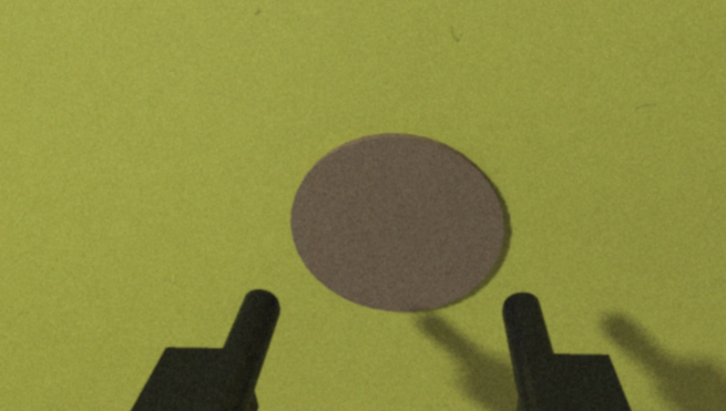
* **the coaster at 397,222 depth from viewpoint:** 0.216 metres.
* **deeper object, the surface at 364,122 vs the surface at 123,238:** The surface at 123,238.
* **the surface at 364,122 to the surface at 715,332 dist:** 0.197 metres.
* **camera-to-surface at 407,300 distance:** 0.239 metres.
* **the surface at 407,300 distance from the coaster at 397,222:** 0.045 metres.
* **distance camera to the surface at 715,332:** 0.234 metres.
